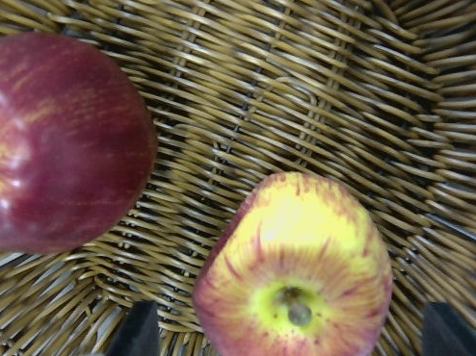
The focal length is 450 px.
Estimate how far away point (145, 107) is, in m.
0.170
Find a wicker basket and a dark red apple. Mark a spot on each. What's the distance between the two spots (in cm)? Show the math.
Wicker basket: pixel (319, 64), depth ≈ 19.7 cm
Dark red apple: pixel (35, 140), depth ≈ 12.5 cm
Difference in the image plane ≈ 9.8 cm
Depth difference = 19.7 − 12.5 = 7.2 cm
Total distance = √(difference in the image plane² + depth difference²) = √(9.8² + 7.2²) = 12.2 cm
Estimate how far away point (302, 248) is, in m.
0.139
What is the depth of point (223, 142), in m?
0.206
